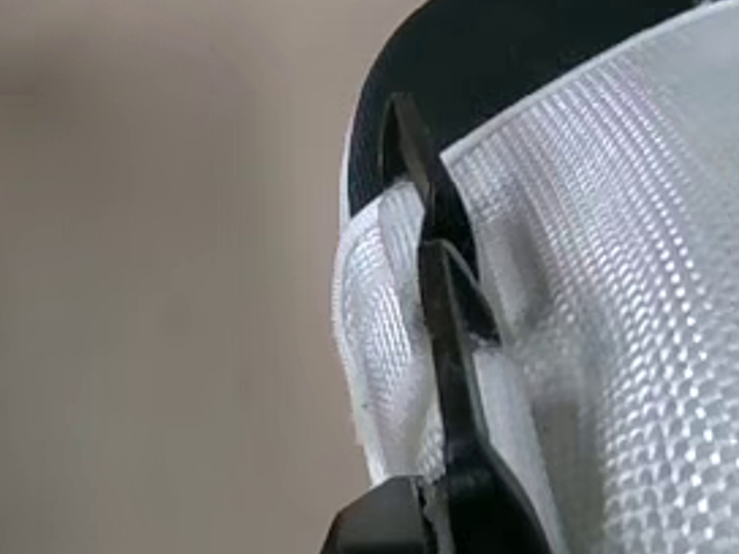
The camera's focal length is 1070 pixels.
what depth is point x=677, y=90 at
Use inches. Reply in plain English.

It's about 4.2 inches away.

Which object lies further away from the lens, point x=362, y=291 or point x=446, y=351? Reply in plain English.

It's point x=362, y=291.

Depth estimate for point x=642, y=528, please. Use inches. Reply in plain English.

That's 2.5 inches.

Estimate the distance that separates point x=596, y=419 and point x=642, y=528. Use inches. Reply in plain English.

approx 0.5 inches

